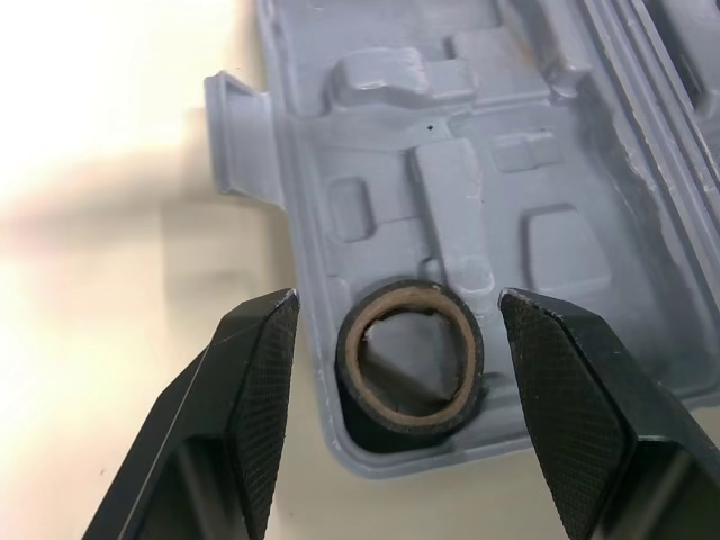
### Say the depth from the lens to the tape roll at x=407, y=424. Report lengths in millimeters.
roughly 117mm

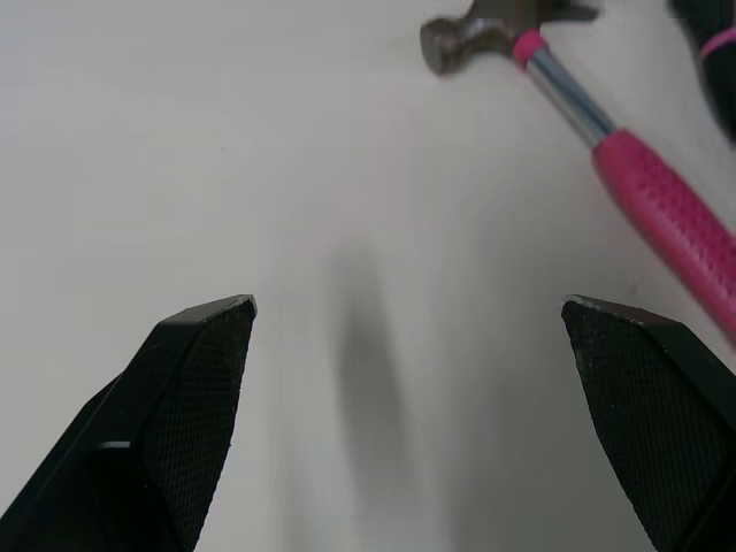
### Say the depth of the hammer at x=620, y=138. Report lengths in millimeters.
roughly 153mm

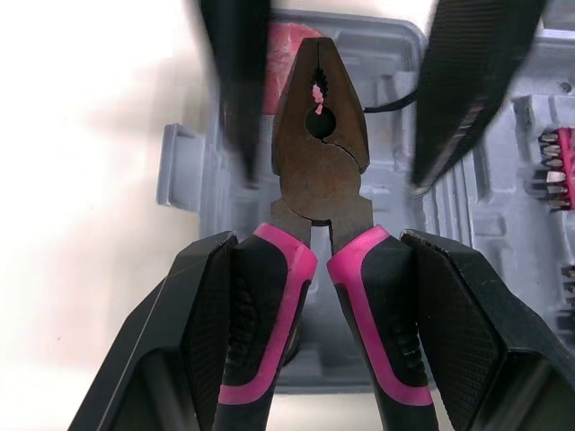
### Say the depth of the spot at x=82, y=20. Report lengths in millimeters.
roughly 211mm

